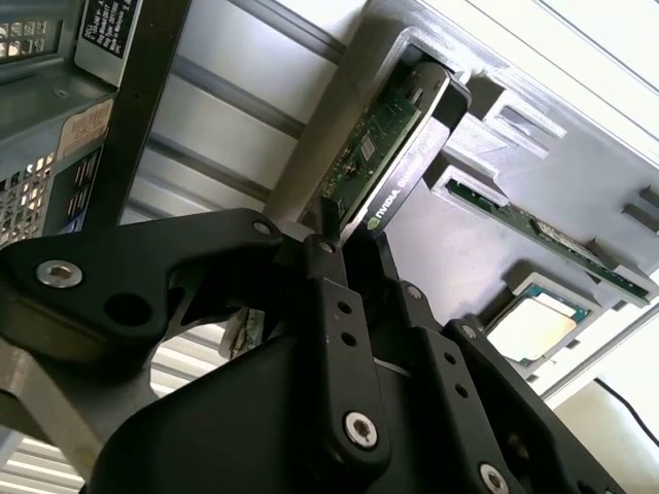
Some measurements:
Input: What distance separates the spot at pixel (208, 351) from the camera?
Output: 276mm.
Input: Give the depth of the spot at pixel (94, 336) relative to the camera.
Output: 60mm.
Input: Find the depth of the spot at pixel (416, 134).
Output: 123mm.
Input: The spot at pixel (409, 439) — depth?
Output: 73mm.
